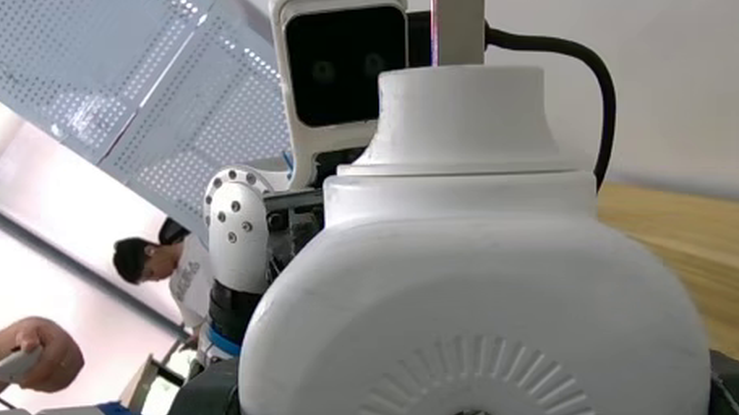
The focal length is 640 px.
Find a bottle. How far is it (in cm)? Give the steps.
Location: (474, 388)
Edges: (242, 359), (707, 359)
Size in the image = 707 - 242 = 465 px
Physical size ~ 5.5 cm
Distance = focal length * physical size / size in the image = 640 * 5.5 / 465 = 7.6 cm
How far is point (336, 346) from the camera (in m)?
0.073
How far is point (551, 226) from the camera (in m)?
0.075
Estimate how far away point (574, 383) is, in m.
0.074
